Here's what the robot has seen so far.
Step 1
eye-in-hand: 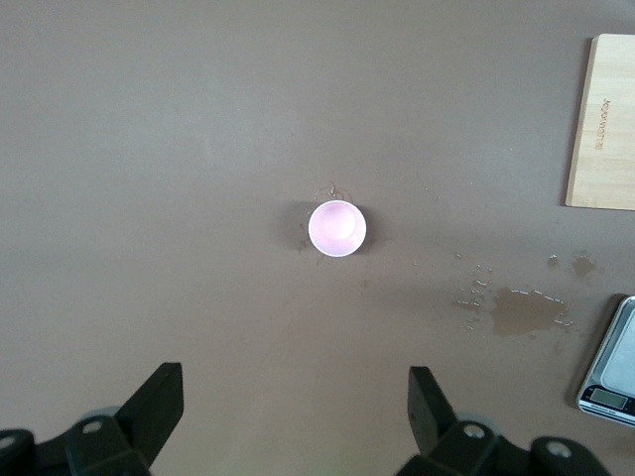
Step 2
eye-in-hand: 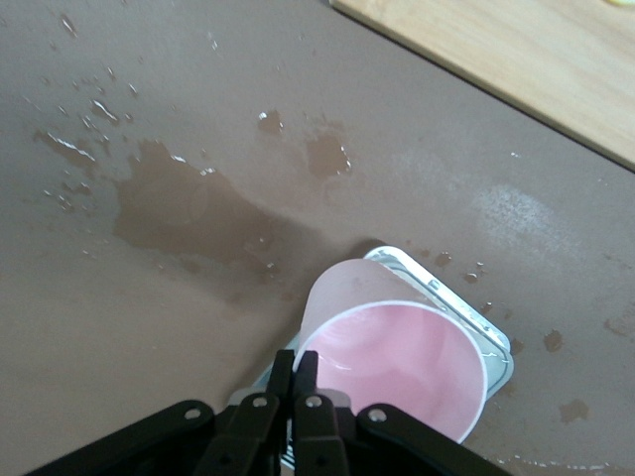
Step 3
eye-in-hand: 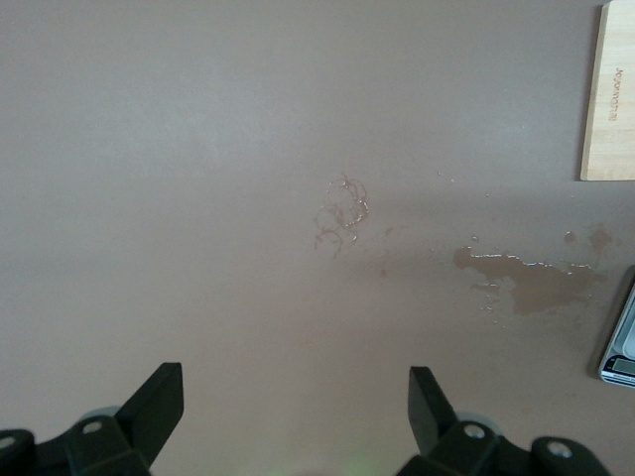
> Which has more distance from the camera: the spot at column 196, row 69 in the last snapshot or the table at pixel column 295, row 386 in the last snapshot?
the table at pixel column 295, row 386 in the last snapshot
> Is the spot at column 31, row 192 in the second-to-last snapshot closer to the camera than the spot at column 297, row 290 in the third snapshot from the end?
yes
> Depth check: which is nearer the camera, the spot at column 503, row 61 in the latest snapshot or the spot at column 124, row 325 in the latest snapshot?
the spot at column 503, row 61 in the latest snapshot
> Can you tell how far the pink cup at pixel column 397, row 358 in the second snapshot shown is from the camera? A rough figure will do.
21 centimeters
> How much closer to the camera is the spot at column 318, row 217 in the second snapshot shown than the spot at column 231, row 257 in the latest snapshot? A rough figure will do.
31 centimeters
